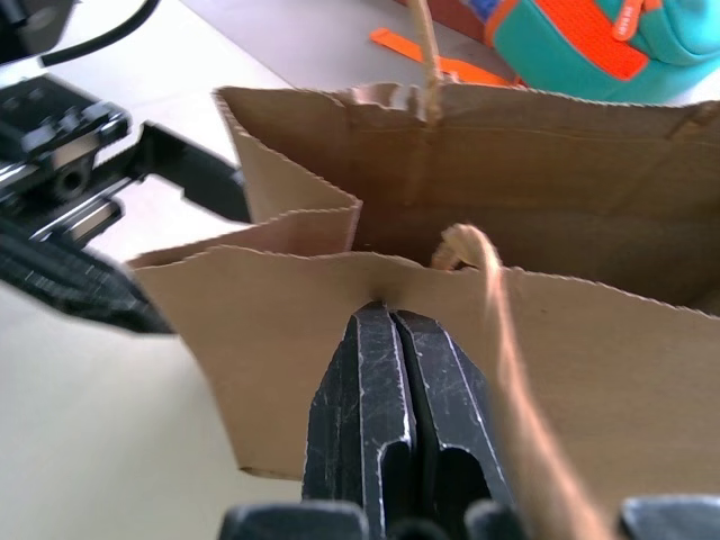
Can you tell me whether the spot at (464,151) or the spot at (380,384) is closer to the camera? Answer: The spot at (380,384)
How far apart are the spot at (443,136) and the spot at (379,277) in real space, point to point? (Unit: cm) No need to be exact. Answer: 5 centimeters
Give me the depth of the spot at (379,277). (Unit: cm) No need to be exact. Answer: 9 centimeters
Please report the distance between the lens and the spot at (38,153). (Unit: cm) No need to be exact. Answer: 13 centimeters
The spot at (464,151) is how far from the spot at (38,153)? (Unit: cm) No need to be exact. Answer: 13 centimeters
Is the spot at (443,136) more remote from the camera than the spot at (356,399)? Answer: Yes
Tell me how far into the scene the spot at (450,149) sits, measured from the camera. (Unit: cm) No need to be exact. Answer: 12 centimeters
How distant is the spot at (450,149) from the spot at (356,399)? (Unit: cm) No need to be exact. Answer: 8 centimeters
